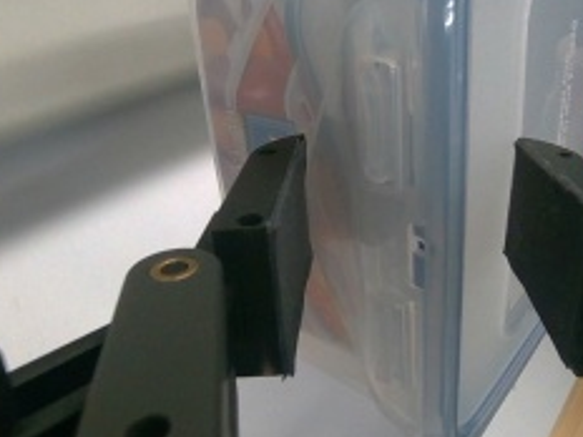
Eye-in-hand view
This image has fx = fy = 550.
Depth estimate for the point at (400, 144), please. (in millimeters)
110mm.

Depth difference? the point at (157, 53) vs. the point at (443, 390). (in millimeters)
138mm.

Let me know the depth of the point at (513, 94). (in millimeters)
132mm.

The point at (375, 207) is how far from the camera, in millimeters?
126mm.

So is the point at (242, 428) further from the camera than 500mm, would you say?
No.

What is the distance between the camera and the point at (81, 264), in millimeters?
226mm.

